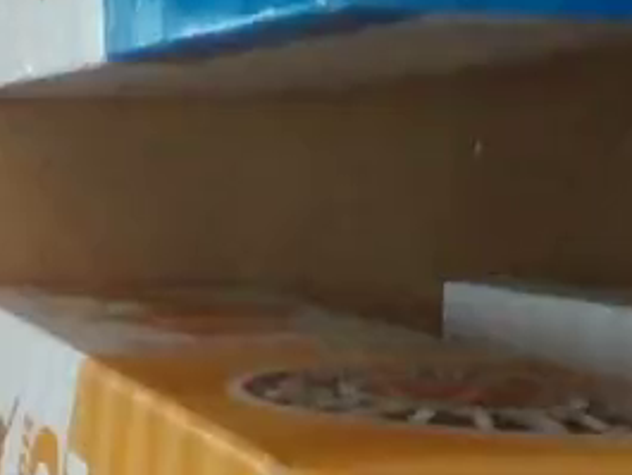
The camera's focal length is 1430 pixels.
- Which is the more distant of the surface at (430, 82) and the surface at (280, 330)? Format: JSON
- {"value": "surface at (430, 82)"}
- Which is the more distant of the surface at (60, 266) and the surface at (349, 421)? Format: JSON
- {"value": "surface at (60, 266)"}
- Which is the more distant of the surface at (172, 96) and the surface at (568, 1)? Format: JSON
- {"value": "surface at (172, 96)"}
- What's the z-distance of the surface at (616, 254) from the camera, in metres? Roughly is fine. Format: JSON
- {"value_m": 0.39}
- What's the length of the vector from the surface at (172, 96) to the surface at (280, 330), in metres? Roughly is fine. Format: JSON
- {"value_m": 0.11}
